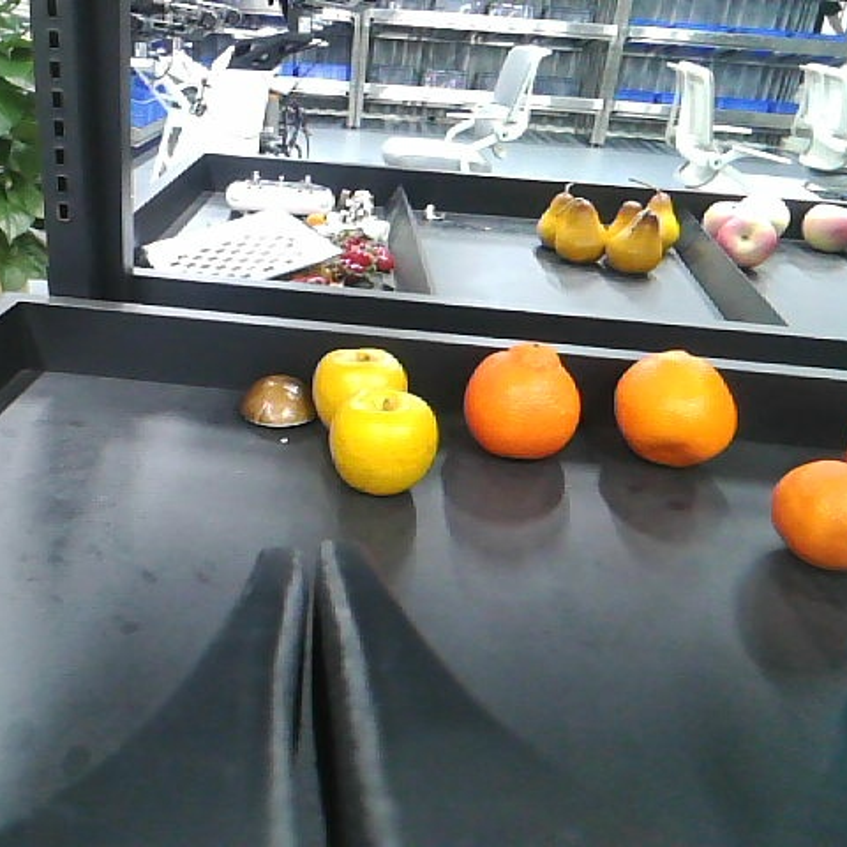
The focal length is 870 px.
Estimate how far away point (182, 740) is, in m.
0.072
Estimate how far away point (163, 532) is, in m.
0.611
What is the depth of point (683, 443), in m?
0.712
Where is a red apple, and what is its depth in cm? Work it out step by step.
Position in the image: (749, 239)
Edges: (730, 219), (767, 256)
Apparent size = sqrt((767 - 730)^2 + (256 - 219)^2) = 52 px
True size: about 8.5 cm
Distance from the camera = focal length * true size / apparent size = 870 * 8.5 / 52 = 142.2 cm
